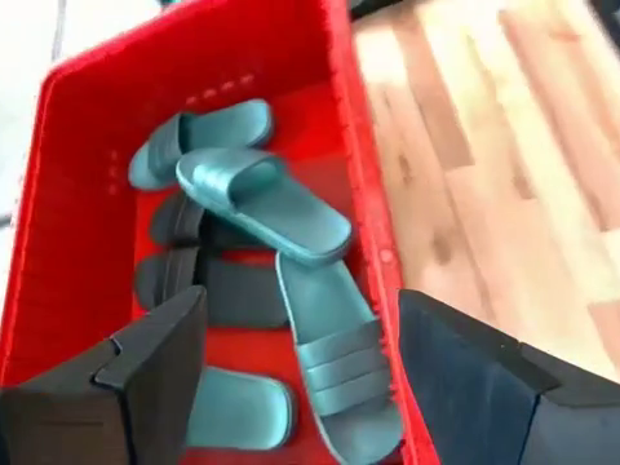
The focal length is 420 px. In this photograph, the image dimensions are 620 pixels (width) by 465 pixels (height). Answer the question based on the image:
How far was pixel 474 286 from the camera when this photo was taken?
48.5 cm

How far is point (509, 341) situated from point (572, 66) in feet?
1.907

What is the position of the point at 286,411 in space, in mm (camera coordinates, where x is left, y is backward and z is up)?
(28, -475, -205)

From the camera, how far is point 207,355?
1.797 feet

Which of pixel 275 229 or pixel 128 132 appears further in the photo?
pixel 128 132

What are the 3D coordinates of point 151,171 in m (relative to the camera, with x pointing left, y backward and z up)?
(0.247, -0.632, 0.095)

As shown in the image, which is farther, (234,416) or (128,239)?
(128,239)

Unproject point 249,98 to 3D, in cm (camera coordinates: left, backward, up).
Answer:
(9.5, -64.4, 20.7)

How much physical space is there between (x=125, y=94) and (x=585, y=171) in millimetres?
607

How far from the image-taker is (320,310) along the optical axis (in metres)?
0.476

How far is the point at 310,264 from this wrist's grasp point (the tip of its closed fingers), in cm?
37.5

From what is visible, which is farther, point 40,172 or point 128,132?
point 128,132

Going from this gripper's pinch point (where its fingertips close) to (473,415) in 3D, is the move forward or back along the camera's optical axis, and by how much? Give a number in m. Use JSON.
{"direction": "back", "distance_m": 0.034}

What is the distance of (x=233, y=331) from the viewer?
21.53 inches

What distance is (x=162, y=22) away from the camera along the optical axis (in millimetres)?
520

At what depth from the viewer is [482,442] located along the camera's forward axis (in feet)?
0.241

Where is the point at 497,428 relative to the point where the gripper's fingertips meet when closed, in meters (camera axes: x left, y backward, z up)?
(-0.030, 0.040, -0.011)

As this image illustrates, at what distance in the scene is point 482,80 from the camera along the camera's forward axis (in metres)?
0.566

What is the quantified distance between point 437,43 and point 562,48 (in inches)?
5.98

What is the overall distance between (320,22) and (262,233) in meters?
0.283

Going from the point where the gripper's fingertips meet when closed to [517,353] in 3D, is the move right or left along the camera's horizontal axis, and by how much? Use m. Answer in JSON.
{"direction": "right", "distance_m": 0.035}

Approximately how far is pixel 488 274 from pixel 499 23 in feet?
1.147

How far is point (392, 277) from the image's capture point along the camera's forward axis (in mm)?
327

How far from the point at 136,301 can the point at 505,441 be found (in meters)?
0.618

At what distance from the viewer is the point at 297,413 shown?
487 mm
